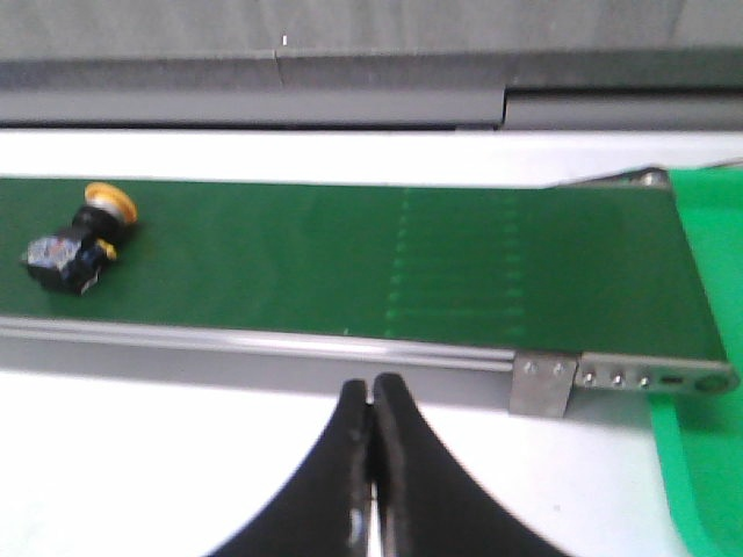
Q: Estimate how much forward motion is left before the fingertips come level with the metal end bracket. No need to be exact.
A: 7 in
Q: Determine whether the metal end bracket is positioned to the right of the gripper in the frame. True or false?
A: true
